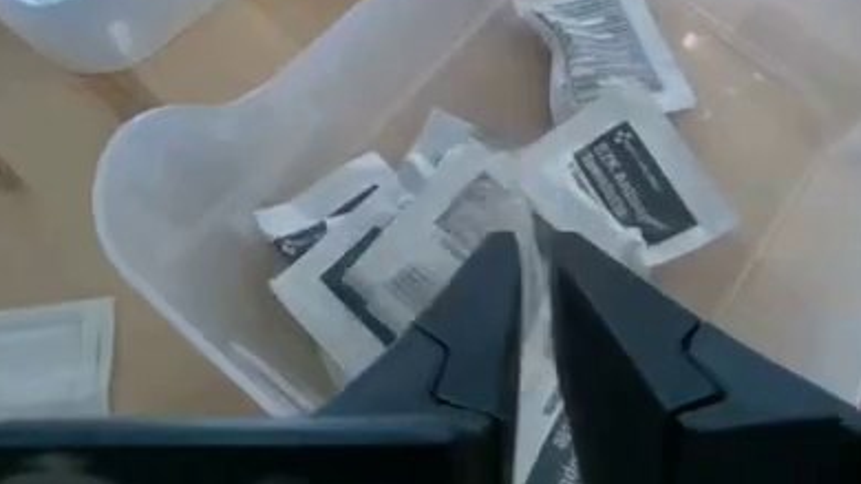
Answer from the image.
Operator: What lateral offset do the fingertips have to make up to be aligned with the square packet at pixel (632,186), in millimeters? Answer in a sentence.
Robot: Laterally, the square packet at pixel (632,186) lies away from the gripper tips by 32 mm right.
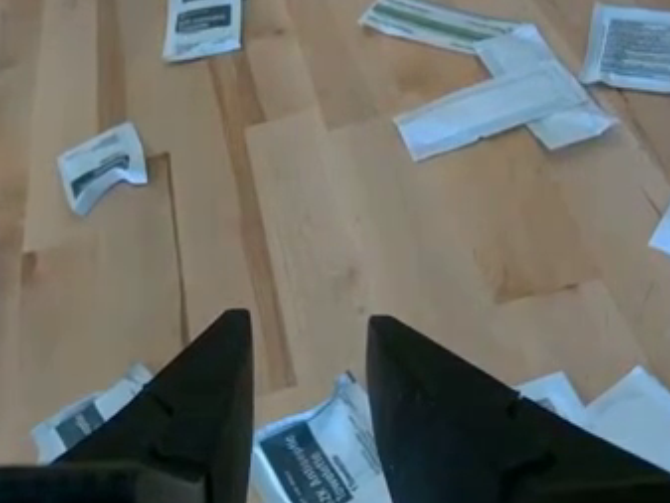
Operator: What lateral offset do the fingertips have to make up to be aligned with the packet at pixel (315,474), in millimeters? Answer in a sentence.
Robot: Laterally, the packet at pixel (315,474) lies away from the gripper tips by 12 mm right.
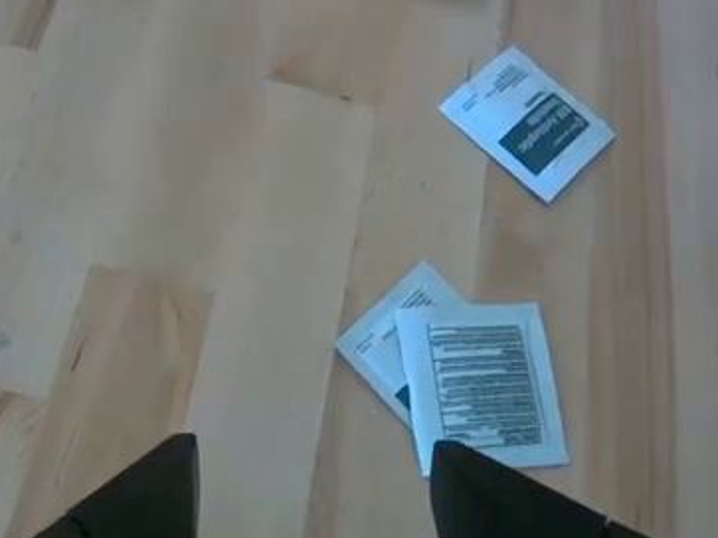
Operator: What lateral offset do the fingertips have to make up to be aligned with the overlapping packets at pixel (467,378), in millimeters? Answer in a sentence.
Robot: Laterally, the overlapping packets at pixel (467,378) lies away from the gripper tips by 58 mm right.
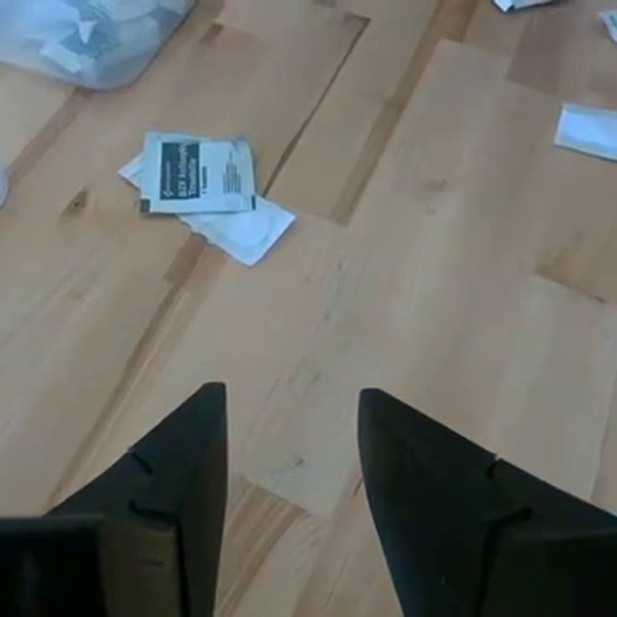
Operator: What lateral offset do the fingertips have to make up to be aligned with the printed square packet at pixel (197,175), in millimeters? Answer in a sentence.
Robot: Laterally, the printed square packet at pixel (197,175) lies away from the gripper tips by 36 mm left.
